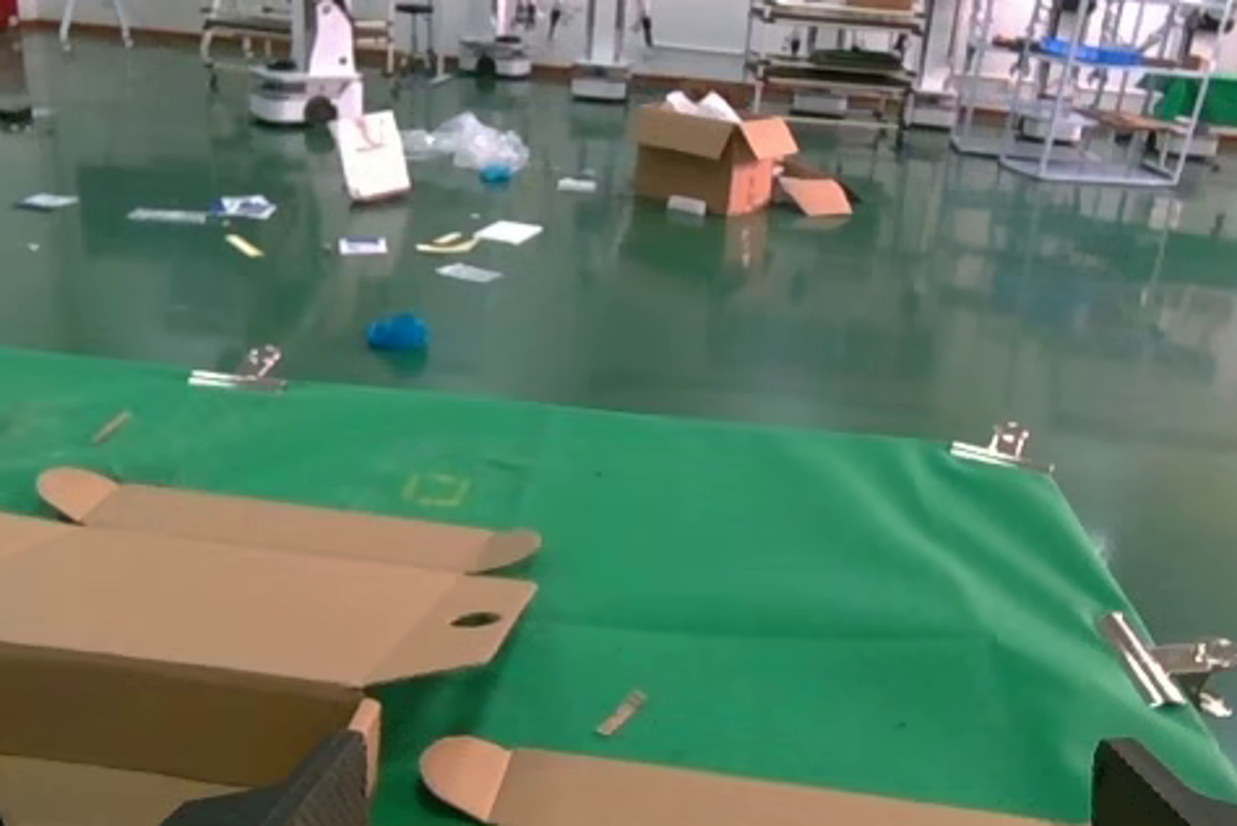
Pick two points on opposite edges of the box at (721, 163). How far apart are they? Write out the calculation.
Real size: about 61.9 cm
Edge pixels: (638, 154), (775, 169)
Apparent size = sqrt((775 - 638)^2 + (169 - 154)^2) = 138 px
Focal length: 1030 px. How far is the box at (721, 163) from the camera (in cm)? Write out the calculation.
Distance from the camera = focal length * real size / apparent size = 1030 * 61.9 / 138 = 462.0 cm
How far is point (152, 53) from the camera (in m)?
7.232
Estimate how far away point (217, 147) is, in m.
4.810
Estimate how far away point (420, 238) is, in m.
3.747
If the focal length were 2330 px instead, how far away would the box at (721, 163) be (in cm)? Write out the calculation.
Distance from the camera = focal length * real size / apparent size = 2330 * 61.9 / 138 = 1045.1 cm
